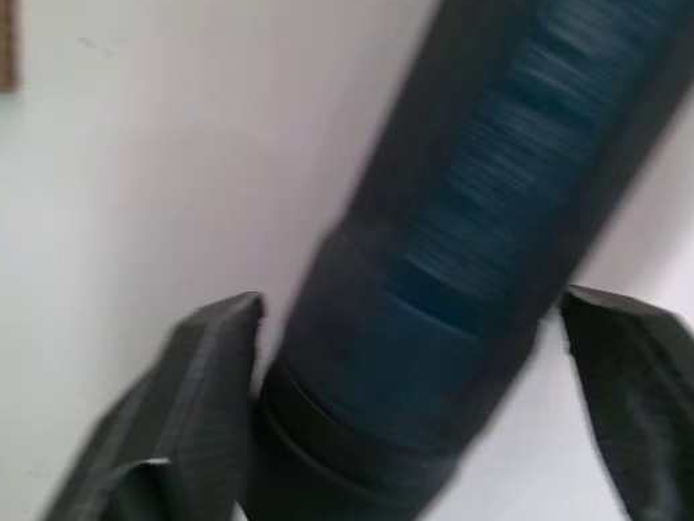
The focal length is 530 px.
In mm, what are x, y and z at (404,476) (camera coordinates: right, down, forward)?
(10, 36, 86)

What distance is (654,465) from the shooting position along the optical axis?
2.68 inches

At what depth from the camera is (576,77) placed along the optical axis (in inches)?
2.56

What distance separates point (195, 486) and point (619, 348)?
0.204 feet

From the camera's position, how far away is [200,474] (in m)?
0.068

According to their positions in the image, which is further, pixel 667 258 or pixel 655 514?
pixel 667 258

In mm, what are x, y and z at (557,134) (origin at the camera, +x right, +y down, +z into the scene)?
(27, -16, 67)

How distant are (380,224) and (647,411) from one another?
46mm

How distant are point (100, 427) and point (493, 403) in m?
0.059

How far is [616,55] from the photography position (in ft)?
0.212

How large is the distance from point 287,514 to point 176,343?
0.038m

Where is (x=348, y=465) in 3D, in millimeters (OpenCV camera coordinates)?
(0, 33, 85)

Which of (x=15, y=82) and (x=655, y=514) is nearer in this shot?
(x=655, y=514)

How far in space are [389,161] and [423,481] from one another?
0.054 metres

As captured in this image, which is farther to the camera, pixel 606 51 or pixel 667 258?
pixel 667 258

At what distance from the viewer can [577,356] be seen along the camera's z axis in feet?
0.282

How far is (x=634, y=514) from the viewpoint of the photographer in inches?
2.83

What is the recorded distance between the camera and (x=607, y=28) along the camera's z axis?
64 millimetres

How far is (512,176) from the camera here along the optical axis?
69mm

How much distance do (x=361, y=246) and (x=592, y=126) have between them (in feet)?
0.119

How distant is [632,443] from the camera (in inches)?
2.83
